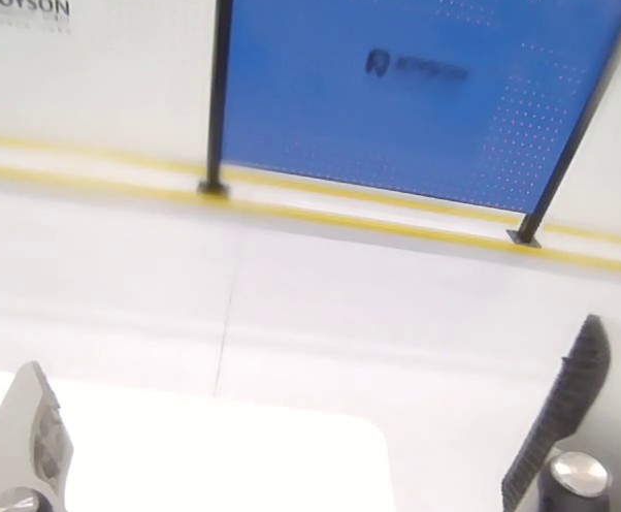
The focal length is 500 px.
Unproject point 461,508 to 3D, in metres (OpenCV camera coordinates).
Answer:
(0.360, 0.588, 1.082)

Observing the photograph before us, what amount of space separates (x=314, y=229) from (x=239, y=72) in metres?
0.638

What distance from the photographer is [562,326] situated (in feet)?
5.681

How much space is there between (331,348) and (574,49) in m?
1.452

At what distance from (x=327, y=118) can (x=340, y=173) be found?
0.235m

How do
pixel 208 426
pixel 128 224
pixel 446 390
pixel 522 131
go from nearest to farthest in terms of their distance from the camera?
pixel 208 426
pixel 446 390
pixel 128 224
pixel 522 131

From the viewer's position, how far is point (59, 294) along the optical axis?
1485 millimetres

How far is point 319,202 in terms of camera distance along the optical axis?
215.8 cm

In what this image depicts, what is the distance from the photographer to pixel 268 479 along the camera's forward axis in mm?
403

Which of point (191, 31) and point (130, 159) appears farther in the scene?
point (130, 159)

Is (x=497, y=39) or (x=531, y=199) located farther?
(x=531, y=199)

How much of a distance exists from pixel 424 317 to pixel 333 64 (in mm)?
997

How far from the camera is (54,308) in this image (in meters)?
1.440

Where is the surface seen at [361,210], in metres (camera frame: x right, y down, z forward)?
(0.224, -0.193, 2.168)

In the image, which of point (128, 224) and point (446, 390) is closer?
point (446, 390)

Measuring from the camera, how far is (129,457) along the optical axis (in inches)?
15.71

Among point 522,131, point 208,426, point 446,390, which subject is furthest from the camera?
point 522,131

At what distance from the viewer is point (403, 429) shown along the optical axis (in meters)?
1.249

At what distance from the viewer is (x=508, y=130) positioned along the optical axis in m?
2.071

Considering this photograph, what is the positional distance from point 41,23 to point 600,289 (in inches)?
92.06

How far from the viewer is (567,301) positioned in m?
1.857

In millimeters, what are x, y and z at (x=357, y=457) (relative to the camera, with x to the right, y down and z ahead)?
(45, 185, 438)

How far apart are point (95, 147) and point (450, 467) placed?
1.834m
